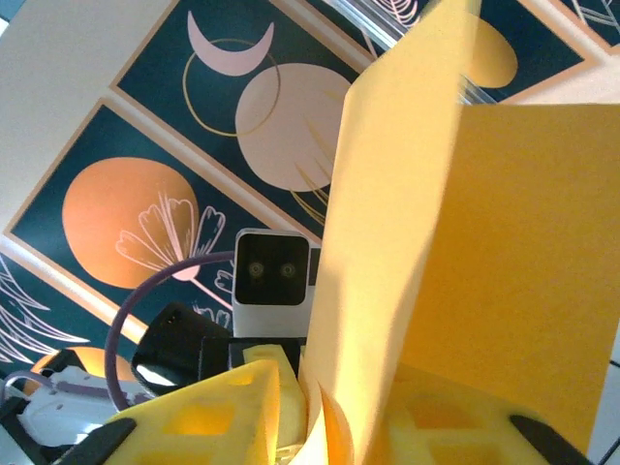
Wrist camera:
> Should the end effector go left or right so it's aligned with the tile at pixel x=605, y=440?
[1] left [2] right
2
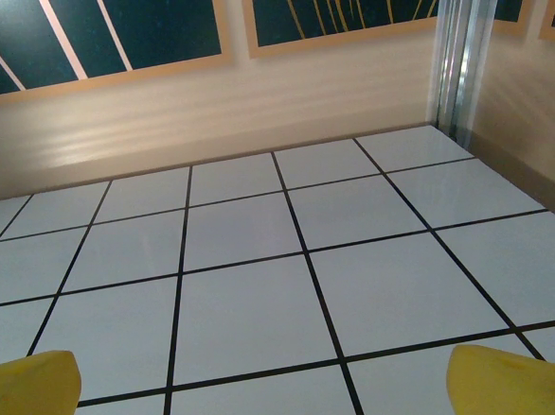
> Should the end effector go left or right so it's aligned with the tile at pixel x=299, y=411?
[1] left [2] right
2
